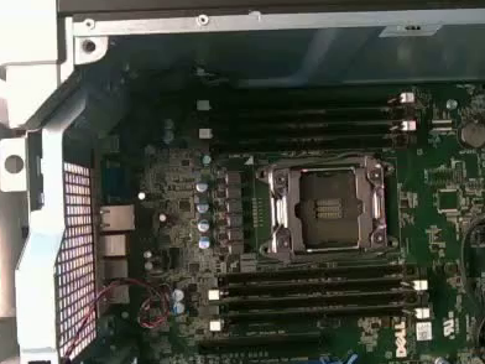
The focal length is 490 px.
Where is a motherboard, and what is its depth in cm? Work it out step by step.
Pixel: (302, 213)
Endpoints: (105, 262), (458, 268)
Size in pixels = sqrt((458 - 105)^2 + (268 - 262)^2) = 353 px
Actual size: about 25.9 cm
Distance from the camera = focal length * actual size / size in pixels = 490 * 25.9 / 353 = 36.0 cm
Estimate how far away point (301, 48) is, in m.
0.279
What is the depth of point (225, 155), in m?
0.361
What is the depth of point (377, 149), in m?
0.364
